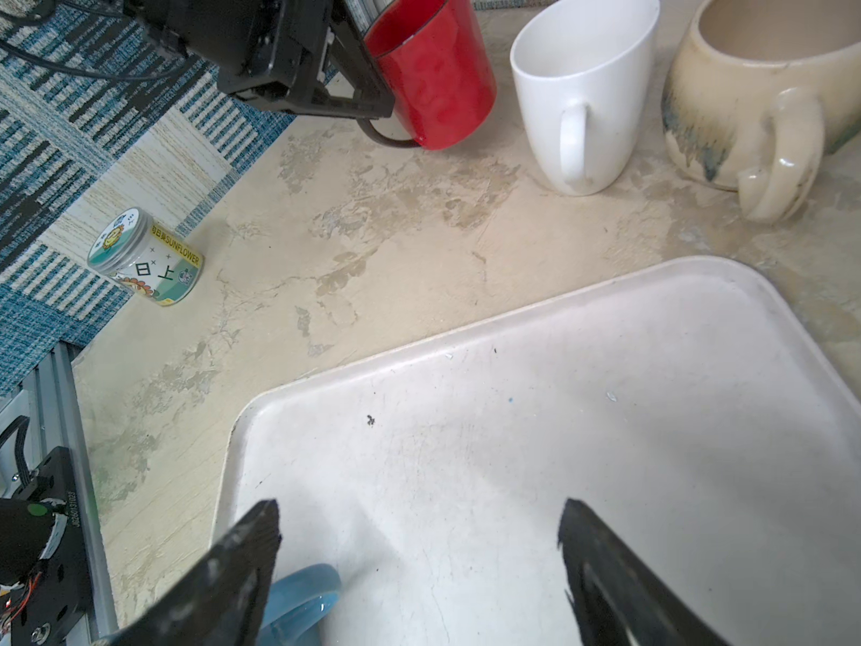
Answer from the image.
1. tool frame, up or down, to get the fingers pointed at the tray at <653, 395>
down
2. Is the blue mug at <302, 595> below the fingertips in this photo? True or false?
true
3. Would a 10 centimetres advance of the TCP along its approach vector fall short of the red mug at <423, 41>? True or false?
true
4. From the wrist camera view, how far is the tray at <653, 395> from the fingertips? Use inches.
6.7
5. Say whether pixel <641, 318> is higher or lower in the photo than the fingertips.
higher
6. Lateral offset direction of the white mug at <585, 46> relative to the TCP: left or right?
right
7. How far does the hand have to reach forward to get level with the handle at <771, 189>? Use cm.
11.5
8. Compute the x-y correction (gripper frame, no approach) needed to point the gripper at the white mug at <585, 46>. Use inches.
right by 4.6, then up by 5.2
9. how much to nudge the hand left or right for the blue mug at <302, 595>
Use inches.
left by 2.2
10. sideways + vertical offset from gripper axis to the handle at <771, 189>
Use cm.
right by 16.8, then up by 6.1
